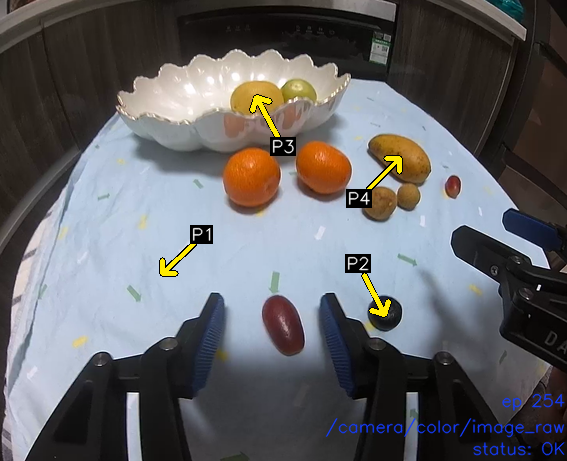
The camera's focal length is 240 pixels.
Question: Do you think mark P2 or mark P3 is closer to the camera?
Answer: mark P2

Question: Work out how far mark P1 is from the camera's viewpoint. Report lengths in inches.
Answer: 5.6

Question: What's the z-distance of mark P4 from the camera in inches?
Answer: 8.0

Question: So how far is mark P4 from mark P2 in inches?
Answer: 5.9

